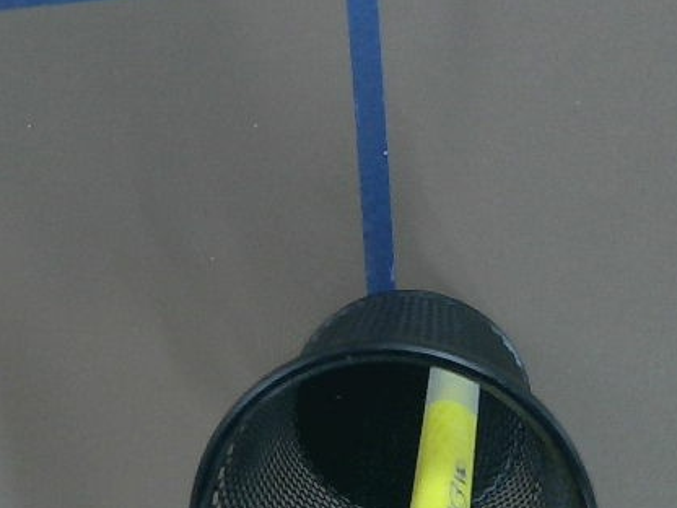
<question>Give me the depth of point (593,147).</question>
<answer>It's about 23.2 cm away.</answer>
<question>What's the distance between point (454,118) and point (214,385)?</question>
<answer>Looks like 12.0 cm.</answer>
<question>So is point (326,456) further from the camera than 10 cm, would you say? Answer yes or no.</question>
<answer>Yes</answer>
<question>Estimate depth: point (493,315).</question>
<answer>It's about 24.2 cm away.</answer>
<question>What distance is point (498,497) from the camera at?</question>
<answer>I'd estimate 22.5 cm.</answer>
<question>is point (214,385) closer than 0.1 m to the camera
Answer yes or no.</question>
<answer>No</answer>
